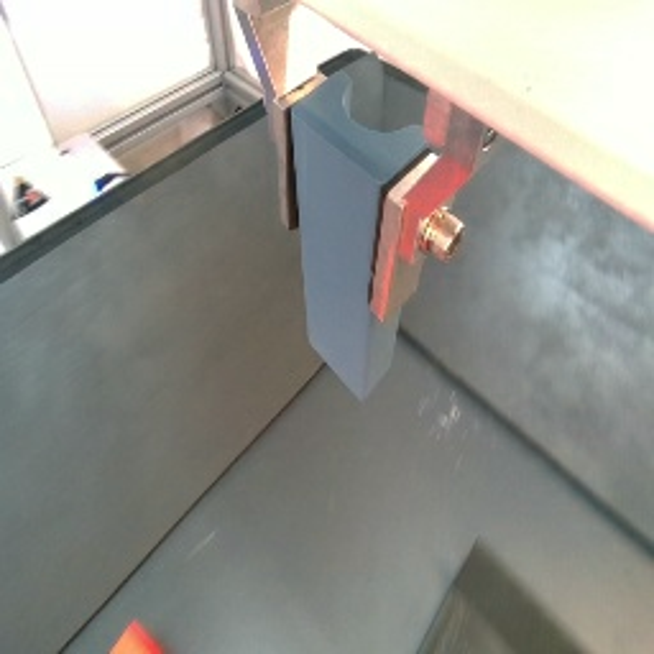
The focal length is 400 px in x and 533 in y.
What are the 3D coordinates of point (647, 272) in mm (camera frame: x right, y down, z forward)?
(306, -40, 370)

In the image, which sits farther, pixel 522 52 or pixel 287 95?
pixel 287 95

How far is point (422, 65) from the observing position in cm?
7.6

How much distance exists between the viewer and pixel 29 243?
34.7cm

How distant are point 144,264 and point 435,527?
1.055ft

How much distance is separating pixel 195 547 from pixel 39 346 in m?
0.183

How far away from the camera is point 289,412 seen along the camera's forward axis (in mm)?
433

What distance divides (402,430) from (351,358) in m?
0.265

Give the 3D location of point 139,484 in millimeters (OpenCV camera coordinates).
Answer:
(-158, 102, 349)

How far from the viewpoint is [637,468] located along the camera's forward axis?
366 mm

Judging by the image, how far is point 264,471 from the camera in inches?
15.74

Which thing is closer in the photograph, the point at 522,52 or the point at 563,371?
the point at 522,52

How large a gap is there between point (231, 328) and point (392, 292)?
28.6 cm

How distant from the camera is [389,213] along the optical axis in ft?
0.369

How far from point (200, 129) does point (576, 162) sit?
908 millimetres

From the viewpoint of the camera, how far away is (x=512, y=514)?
380 mm

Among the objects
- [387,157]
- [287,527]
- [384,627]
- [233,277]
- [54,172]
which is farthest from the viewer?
[54,172]

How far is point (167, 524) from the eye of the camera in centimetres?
36.2

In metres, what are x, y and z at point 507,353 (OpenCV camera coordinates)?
(0.199, 0.019, 0.422)

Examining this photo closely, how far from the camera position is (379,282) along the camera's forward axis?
0.432ft

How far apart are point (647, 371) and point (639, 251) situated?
8.5 cm

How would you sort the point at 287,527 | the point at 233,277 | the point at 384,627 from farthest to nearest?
1. the point at 233,277
2. the point at 287,527
3. the point at 384,627
